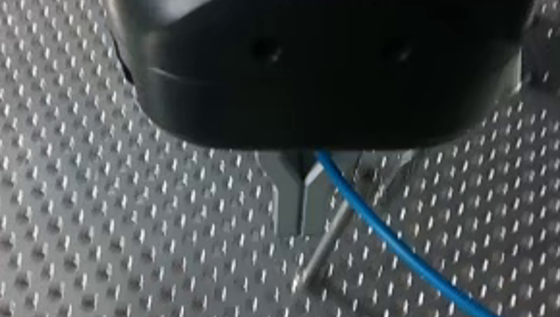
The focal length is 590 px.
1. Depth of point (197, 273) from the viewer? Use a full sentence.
Point (197, 273) is at a depth of 35.6 cm.
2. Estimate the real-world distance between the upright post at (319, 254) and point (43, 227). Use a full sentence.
distance from the upright post at (319, 254) to point (43, 227) is roughly 17.2 cm
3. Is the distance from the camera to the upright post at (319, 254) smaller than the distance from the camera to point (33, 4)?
Yes.
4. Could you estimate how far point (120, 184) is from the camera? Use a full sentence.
From the lens, point (120, 184) is about 38.2 cm away.
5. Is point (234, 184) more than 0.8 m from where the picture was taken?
No.
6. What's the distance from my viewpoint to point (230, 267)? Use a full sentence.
From where the picture was taken, point (230, 267) is about 36.5 cm away.
